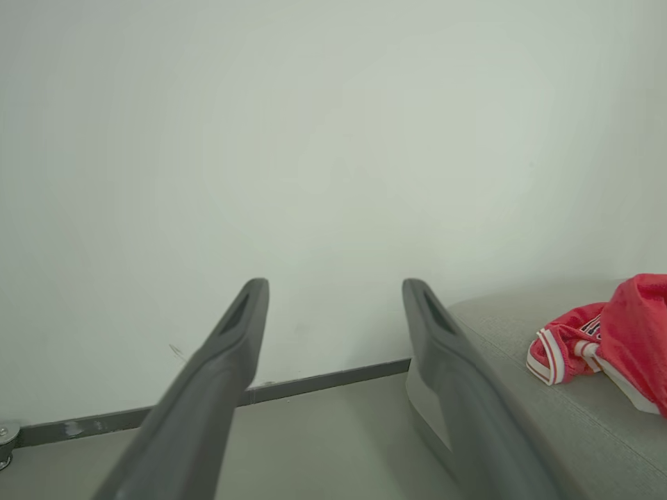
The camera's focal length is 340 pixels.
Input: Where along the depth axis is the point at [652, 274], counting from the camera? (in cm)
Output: 43.5 cm
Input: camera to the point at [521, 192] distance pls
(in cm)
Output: 88.5 cm
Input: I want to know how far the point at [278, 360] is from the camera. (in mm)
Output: 801 mm
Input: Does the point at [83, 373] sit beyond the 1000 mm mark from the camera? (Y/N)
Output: N
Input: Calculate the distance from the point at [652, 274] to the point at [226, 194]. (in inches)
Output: 26.3 in
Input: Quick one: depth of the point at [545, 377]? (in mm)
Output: 467 mm
